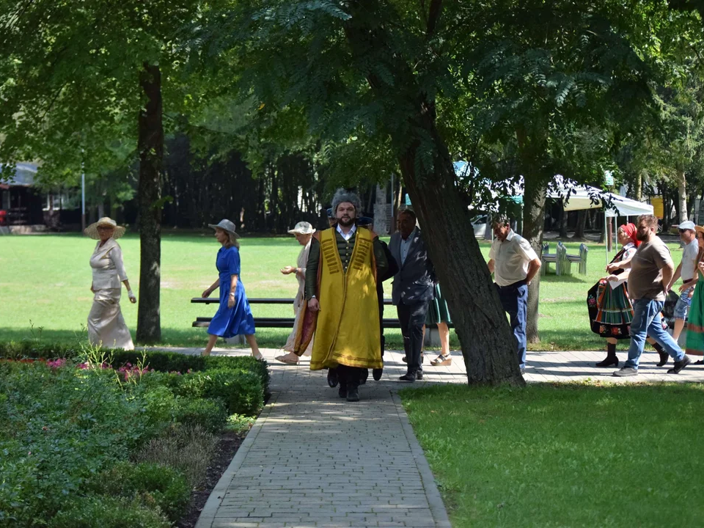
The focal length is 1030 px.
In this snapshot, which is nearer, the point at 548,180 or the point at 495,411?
the point at 495,411

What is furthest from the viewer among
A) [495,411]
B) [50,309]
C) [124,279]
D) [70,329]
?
[50,309]

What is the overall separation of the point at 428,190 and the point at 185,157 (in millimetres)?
57156

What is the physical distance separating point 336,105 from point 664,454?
3.91 metres

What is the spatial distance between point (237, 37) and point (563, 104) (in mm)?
2823

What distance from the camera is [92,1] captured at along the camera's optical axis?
40.3ft

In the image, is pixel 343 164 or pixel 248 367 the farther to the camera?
pixel 343 164

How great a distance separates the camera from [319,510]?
17.9 feet

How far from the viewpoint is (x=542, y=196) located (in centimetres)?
1188

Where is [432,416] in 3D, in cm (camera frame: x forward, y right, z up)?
(827, 65, -123)

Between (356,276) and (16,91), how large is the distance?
647 centimetres

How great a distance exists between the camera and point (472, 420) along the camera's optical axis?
799cm

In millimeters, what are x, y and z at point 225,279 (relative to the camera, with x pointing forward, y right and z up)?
(12491, -1539, -192)

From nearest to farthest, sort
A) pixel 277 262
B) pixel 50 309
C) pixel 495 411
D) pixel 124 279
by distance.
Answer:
pixel 495 411 < pixel 124 279 < pixel 50 309 < pixel 277 262

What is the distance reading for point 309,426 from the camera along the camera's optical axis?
8.15 m

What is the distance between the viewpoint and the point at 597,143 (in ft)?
36.0

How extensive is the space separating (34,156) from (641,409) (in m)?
9.80

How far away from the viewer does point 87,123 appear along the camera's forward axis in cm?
1463

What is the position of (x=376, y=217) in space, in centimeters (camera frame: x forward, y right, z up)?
(5980, 143, 272)

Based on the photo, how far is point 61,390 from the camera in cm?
781

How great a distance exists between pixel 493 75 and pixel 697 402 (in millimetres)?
3309

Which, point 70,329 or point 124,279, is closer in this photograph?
point 124,279

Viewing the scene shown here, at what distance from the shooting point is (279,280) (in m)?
28.5
